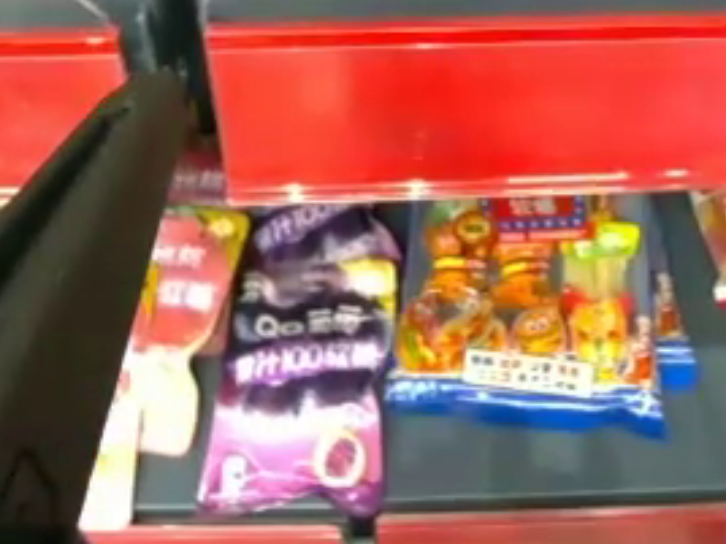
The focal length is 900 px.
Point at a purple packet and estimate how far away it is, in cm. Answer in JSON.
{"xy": [293, 439], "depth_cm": 48.1}
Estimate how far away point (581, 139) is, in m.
0.182
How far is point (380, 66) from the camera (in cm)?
17.1
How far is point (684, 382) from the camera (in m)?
0.501
